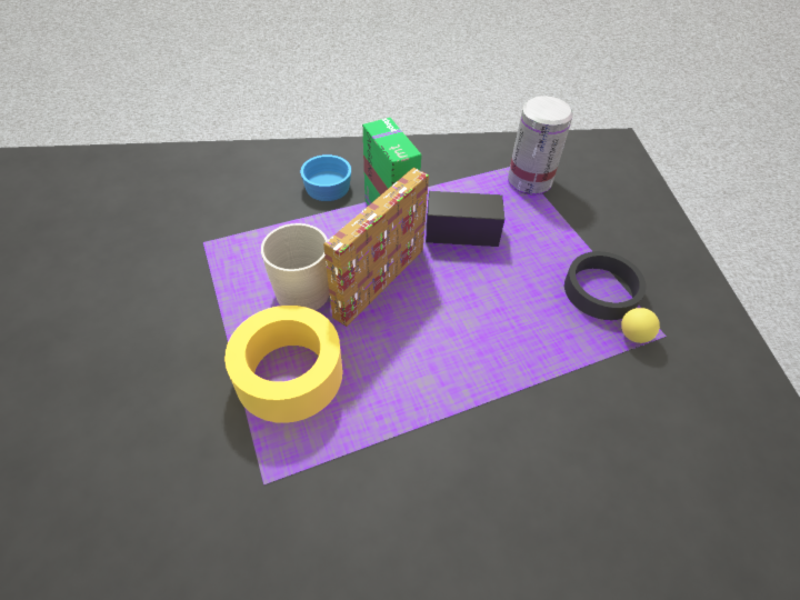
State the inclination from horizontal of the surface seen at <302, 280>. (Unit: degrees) 88 degrees
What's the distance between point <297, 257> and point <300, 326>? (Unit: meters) 0.113 m
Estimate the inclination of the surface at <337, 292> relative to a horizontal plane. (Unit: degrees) 90 degrees
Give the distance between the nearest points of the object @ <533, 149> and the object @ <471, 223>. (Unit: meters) 0.074 m
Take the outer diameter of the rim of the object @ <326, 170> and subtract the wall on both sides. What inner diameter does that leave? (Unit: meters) 0.064 m
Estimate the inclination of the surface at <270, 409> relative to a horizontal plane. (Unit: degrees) 90 degrees
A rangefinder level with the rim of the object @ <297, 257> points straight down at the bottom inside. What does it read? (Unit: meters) 0.072 m
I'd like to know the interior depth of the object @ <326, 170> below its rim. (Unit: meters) 0.024 m
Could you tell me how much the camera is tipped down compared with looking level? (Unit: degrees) 51 degrees
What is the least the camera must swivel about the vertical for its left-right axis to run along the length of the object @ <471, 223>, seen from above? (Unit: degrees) 3 degrees
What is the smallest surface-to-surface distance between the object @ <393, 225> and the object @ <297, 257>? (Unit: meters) 0.006 m
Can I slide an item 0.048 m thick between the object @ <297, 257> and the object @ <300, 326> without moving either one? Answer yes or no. no
